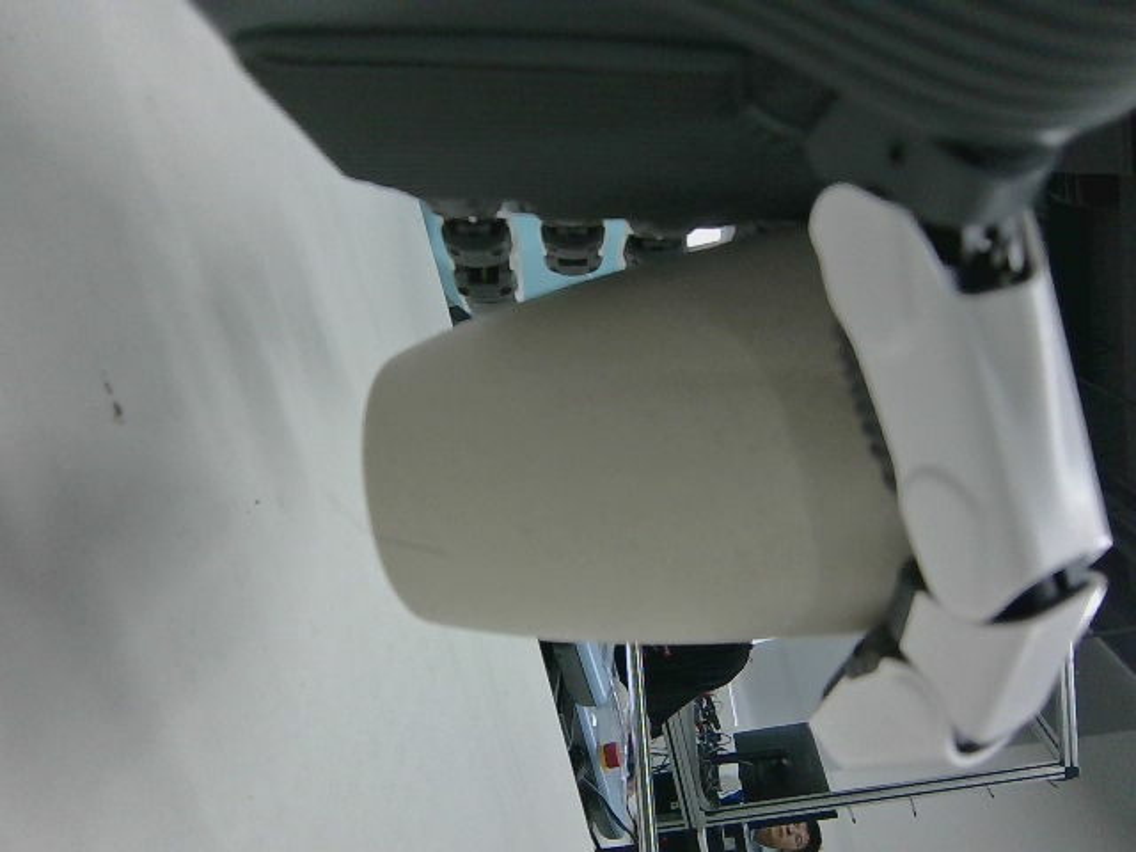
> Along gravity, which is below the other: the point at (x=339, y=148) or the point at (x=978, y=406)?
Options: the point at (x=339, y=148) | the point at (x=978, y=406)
the point at (x=339, y=148)
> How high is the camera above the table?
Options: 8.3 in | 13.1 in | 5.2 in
5.2 in
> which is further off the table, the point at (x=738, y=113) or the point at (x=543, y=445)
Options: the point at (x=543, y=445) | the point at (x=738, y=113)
the point at (x=738, y=113)
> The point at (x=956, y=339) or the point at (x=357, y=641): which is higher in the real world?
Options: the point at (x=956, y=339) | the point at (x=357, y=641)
the point at (x=956, y=339)
